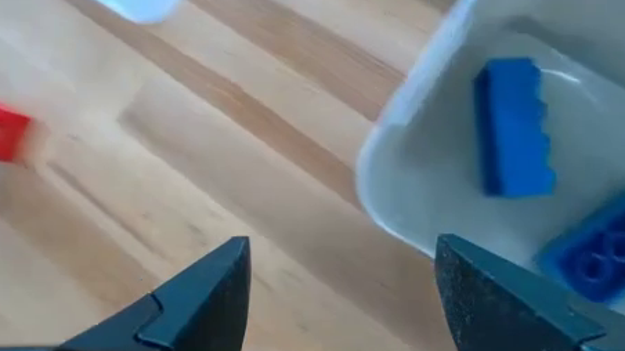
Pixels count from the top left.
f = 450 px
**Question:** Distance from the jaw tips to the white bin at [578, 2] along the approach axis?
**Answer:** That'd be 12.1 cm.

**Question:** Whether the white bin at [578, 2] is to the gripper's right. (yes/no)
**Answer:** Yes

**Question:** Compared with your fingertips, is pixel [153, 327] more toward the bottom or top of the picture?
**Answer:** Pixel [153, 327] is closer to the bottom edge than the fingertips.

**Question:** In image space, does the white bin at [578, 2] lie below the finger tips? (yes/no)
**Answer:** No.

